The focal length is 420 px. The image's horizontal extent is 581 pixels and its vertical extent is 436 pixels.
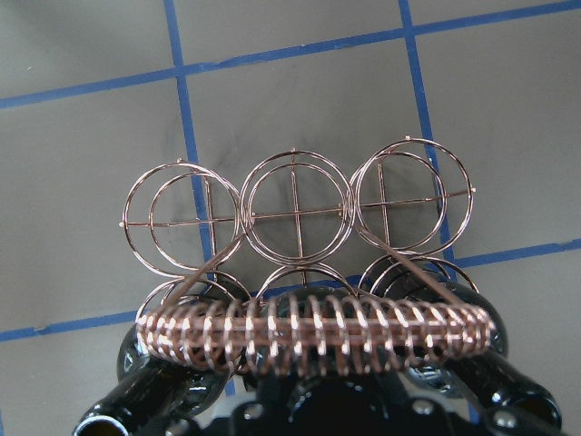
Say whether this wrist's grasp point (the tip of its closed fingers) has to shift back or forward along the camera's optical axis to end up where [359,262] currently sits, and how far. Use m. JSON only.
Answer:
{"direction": "forward", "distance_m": 0.262}

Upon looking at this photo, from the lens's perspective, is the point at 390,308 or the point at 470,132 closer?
the point at 390,308

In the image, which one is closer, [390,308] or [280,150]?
[390,308]

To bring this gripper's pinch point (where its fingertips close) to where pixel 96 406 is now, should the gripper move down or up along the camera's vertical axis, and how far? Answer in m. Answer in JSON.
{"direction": "down", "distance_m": 0.019}

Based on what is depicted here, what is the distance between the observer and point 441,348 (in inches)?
4.31

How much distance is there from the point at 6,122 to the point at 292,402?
46.1 centimetres

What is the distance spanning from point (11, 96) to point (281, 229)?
314mm

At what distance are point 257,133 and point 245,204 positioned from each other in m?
0.074

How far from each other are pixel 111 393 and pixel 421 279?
0.671 ft

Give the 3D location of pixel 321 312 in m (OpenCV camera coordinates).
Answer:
(0.007, 0.026, 0.113)

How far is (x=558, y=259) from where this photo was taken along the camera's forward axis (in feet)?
1.374

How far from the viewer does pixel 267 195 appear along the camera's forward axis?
16.74 inches

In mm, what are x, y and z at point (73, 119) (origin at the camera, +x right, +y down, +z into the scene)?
(-229, -99, 432)

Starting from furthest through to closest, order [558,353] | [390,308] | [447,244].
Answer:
[558,353]
[447,244]
[390,308]

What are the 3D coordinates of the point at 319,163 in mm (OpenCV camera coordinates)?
(23, -52, 424)

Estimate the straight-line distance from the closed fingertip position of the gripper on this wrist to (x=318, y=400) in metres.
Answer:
0.044

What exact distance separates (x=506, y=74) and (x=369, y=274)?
0.246 meters

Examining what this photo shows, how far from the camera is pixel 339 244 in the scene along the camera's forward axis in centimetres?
38.4

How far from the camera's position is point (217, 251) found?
426mm

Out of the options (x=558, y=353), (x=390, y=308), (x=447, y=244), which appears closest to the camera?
(x=390, y=308)

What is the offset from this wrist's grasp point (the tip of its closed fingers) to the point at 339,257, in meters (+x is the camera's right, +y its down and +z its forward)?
(0.033, -0.017, 0.262)

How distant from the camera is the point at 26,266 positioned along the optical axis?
1.415ft

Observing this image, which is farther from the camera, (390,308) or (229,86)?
(229,86)

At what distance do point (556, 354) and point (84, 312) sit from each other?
479mm

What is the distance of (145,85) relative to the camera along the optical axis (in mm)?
430

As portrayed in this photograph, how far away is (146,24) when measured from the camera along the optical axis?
43.1 centimetres

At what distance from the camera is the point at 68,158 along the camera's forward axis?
0.431m
